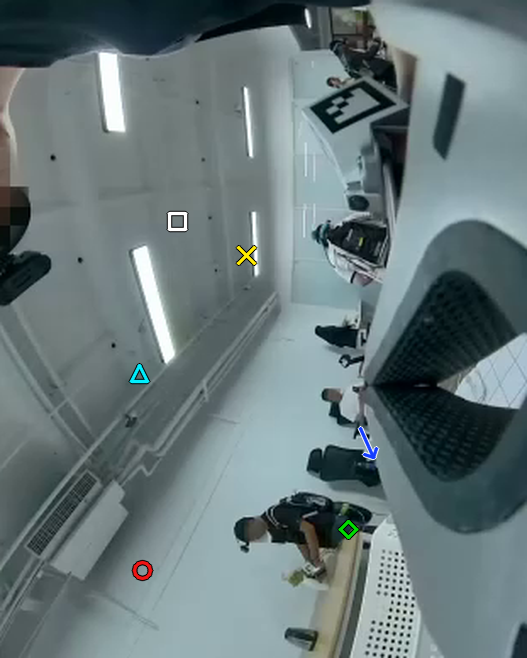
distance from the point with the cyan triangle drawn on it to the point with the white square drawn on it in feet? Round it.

approx 8 feet

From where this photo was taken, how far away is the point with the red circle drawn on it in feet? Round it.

That's 5 feet.

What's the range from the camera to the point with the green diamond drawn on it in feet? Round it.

5 feet or so.

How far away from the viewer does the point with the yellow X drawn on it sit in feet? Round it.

Around 20 feet.

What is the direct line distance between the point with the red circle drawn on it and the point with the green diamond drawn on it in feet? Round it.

7 feet or so.

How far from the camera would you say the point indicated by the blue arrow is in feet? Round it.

Estimated at 8 feet.

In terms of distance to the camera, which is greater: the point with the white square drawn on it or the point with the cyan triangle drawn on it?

The point with the white square drawn on it, it's more distant.

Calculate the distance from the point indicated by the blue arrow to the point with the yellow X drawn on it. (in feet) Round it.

approx 16 feet

